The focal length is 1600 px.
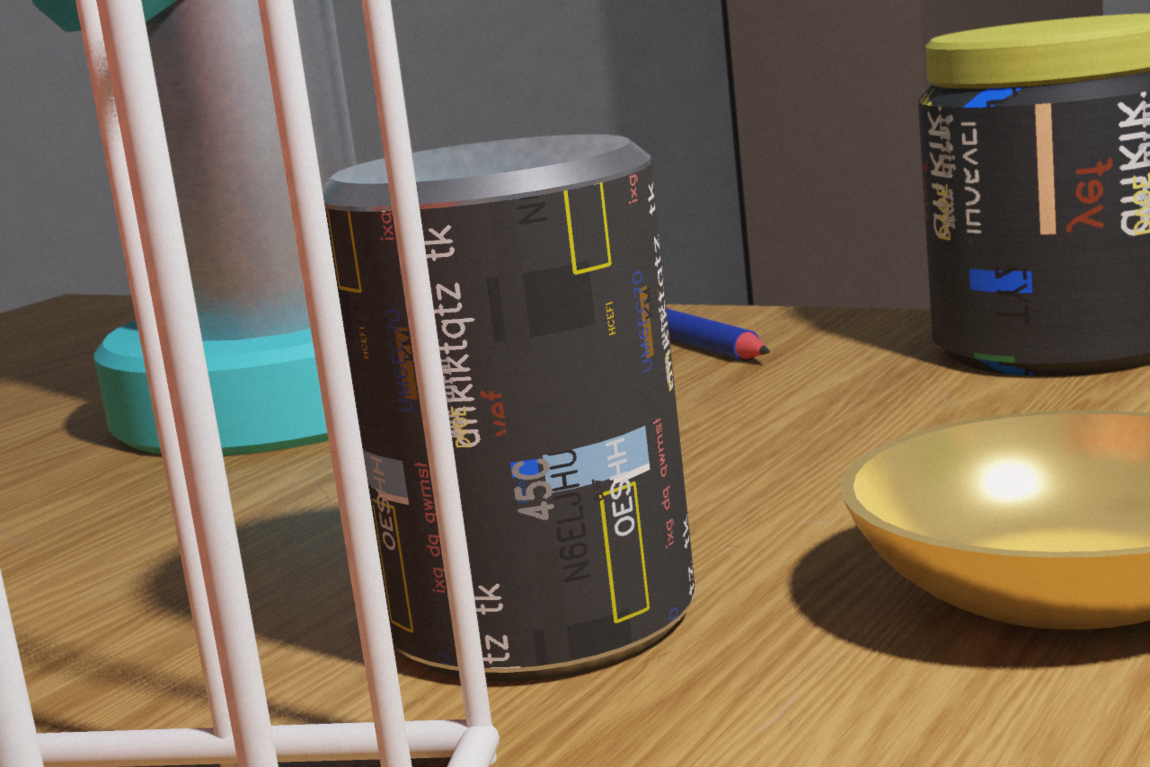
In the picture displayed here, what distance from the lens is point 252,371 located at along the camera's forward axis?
0.54 metres

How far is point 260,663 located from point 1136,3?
4.15 metres

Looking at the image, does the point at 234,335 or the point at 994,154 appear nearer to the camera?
the point at 994,154

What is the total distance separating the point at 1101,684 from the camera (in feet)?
1.03

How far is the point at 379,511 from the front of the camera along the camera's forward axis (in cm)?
35.1

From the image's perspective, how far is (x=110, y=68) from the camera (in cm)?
17.9

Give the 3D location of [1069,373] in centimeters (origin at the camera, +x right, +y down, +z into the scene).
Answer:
(16.2, -0.3, 52.5)

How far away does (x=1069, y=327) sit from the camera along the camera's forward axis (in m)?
0.52

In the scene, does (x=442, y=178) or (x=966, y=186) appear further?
(x=966, y=186)

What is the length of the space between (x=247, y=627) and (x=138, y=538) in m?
0.29

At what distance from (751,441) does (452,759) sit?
21.8 centimetres

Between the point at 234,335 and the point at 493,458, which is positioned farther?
the point at 234,335

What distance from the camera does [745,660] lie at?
1.132 feet

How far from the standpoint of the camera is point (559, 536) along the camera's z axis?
1.103 ft

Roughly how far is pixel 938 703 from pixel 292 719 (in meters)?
0.14

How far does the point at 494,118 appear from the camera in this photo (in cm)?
362.4

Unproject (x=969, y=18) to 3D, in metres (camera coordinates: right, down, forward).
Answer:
(0.493, -0.456, 1.996)
